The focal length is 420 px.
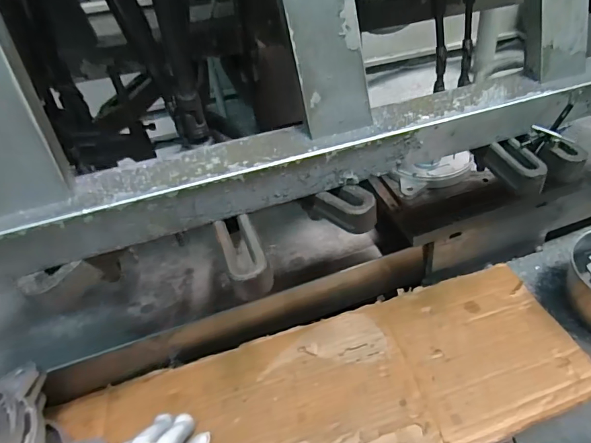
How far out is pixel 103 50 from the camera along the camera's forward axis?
1.938ft

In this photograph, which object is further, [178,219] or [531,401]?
[531,401]

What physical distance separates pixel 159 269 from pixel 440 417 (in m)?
0.40

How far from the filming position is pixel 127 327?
1.799 feet

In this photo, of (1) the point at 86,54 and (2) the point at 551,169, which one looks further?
(1) the point at 86,54

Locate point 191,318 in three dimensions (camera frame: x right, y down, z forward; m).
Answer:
(-0.121, 0.118, 0.546)

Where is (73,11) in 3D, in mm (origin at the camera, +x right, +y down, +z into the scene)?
(-265, -259, 563)

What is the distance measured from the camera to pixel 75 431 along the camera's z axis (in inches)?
20.14

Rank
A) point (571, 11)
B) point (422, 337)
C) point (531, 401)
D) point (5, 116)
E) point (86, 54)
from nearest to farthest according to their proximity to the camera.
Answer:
point (5, 116) < point (571, 11) < point (531, 401) < point (422, 337) < point (86, 54)

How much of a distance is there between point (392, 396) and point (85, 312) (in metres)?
0.39

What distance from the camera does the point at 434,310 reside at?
0.54 m

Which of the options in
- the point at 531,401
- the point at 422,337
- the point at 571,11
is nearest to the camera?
the point at 571,11

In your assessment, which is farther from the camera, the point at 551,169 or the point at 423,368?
the point at 423,368

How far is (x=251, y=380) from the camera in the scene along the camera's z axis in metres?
0.52

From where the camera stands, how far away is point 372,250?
572 mm

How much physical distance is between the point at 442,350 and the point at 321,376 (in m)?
0.15

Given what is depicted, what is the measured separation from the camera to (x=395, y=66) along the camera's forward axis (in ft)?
4.15

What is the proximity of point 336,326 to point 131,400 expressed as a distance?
251 mm

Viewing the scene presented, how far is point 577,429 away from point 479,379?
0.94m

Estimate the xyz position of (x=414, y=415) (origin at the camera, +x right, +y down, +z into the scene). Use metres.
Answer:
(0.129, 0.207, 0.439)

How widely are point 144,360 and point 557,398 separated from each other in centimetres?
47.9

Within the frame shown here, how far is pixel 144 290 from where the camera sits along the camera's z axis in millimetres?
581

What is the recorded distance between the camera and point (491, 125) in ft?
1.20
